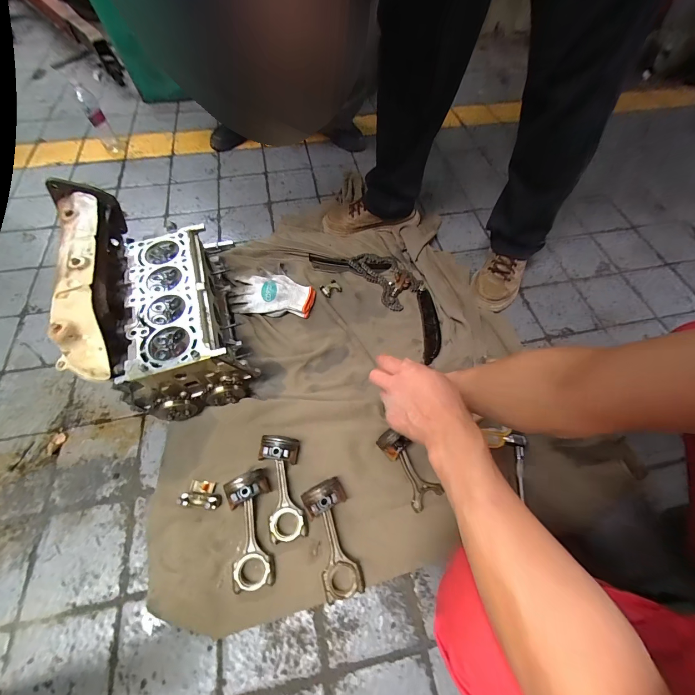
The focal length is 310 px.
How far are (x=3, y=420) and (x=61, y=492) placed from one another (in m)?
0.196

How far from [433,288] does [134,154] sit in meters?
0.962

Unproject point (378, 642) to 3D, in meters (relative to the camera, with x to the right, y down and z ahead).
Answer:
(0.047, 0.448, 0.470)

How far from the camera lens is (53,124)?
0.945 m

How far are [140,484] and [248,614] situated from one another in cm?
28.9

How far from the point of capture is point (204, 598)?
479 millimetres

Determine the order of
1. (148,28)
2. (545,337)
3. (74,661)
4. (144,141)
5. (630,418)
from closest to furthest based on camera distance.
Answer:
(630,418)
(74,661)
(545,337)
(148,28)
(144,141)

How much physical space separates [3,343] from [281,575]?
744 millimetres

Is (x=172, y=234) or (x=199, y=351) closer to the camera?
(x=199, y=351)

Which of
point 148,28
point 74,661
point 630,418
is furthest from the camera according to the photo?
point 148,28

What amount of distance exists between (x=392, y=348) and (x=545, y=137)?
46.5 centimetres

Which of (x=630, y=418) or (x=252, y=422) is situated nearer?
(x=630, y=418)

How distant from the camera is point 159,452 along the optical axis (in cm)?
59.1

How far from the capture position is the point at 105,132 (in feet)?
2.965

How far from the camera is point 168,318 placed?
55.0 cm

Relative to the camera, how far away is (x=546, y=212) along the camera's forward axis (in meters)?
0.639

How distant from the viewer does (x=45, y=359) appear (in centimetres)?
65.0

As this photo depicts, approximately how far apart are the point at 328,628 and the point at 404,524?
7.45 inches

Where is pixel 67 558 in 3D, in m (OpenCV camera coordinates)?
(-0.450, 0.340, 0.498)

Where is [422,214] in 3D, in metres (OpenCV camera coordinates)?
(0.221, -0.391, 0.911)

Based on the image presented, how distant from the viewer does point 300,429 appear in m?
0.618

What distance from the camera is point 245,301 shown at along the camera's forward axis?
2.388 ft

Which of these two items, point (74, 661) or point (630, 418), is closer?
point (630, 418)
